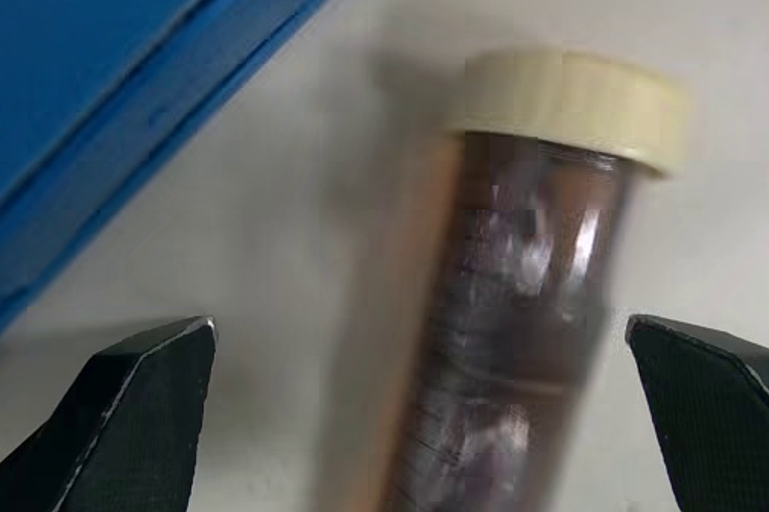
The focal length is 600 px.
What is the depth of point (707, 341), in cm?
8.1
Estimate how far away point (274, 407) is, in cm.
11.2
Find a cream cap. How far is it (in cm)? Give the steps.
Position in the image: (569, 105)
Edge pixels: (462, 78), (686, 128)
Apparent size = sqrt((686 - 462)^2 + (128 - 78)^2) = 230 px
Real size: about 3.6 cm
Depth = focal length * real size / apparent size = 600 * 3.6 / 230 = 9.4 cm
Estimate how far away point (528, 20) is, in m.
0.108
